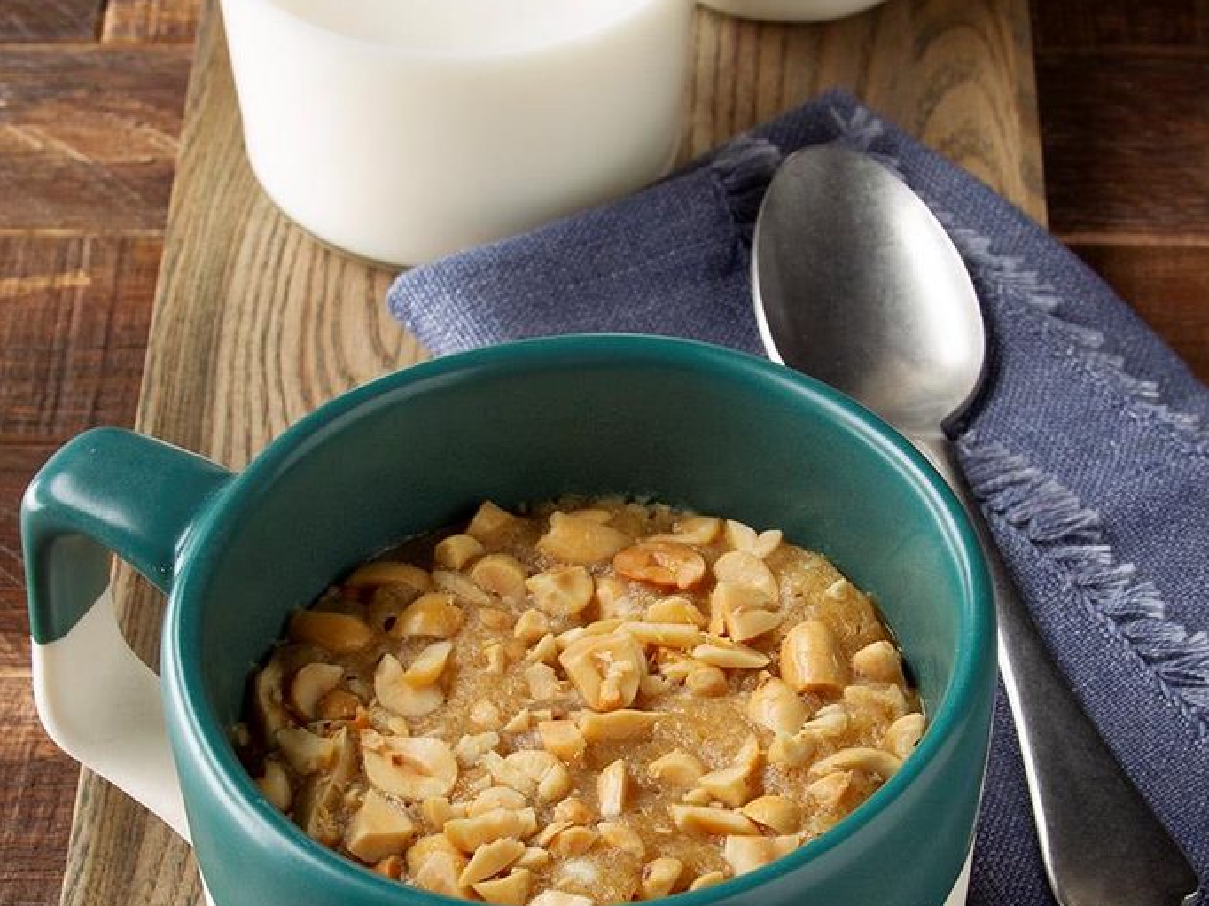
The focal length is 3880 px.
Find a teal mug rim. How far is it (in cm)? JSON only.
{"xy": [490, 360], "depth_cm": 52.3}
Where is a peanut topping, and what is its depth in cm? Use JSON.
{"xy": [582, 710], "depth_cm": 51.4}
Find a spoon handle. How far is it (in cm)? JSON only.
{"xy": [1078, 773], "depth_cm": 56.2}
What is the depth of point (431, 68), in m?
0.618
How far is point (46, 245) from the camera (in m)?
0.688
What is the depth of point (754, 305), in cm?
62.7
